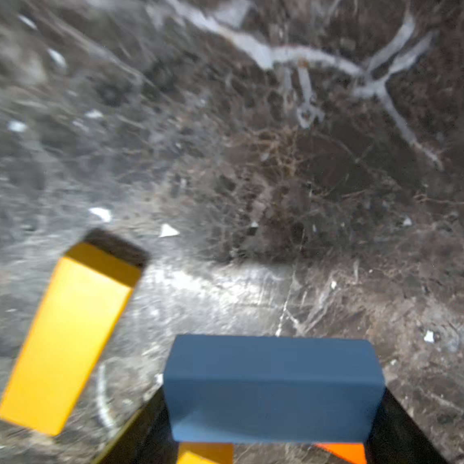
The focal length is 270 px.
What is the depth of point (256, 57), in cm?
9.9
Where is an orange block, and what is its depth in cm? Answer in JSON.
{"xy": [348, 454], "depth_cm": 15.5}
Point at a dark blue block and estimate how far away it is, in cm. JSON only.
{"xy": [267, 396], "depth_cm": 7.5}
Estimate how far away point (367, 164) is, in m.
0.116
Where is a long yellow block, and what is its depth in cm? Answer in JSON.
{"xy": [93, 281], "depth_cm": 11.1}
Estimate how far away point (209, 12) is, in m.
0.094
